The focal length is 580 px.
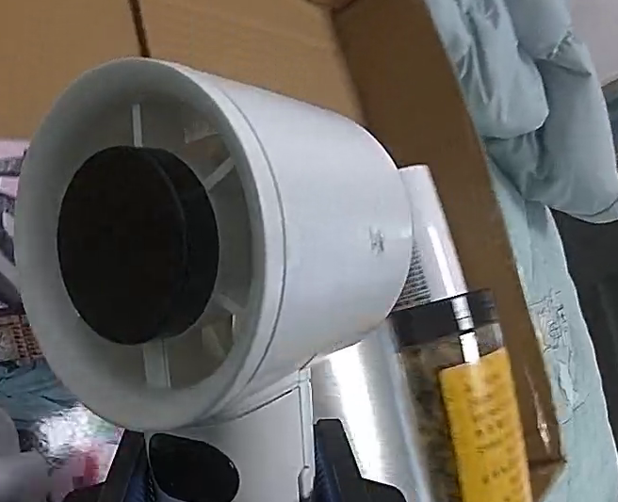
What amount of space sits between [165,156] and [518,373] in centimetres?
30.0

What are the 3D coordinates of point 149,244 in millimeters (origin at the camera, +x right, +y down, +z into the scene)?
(-24, -1, 84)

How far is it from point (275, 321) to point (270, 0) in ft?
1.041

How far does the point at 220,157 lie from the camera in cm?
8.3

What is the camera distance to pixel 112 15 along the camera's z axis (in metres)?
0.257

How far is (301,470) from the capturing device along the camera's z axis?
0.103 meters

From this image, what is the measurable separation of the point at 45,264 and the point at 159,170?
0.105ft

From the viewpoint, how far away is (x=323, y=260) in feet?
0.300

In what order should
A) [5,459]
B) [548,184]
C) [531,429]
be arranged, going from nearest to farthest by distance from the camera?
[5,459], [531,429], [548,184]

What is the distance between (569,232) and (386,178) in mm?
2594

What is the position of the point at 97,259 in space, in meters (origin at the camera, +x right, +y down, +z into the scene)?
(-0.034, 0.001, 0.089)

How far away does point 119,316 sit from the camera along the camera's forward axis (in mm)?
88

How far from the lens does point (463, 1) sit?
42.3cm

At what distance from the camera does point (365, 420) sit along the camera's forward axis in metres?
0.172

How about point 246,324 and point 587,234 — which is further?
point 587,234

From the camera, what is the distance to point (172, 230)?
82 millimetres

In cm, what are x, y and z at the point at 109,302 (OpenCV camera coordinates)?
(-3.2, 0.8, 8.9)

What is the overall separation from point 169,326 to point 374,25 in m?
0.353

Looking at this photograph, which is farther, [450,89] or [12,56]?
[450,89]

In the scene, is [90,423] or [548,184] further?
[548,184]

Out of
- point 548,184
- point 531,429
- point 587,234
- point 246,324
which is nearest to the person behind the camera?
point 246,324

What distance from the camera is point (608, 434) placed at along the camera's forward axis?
2.067 feet

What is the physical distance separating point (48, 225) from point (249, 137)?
1.66 inches
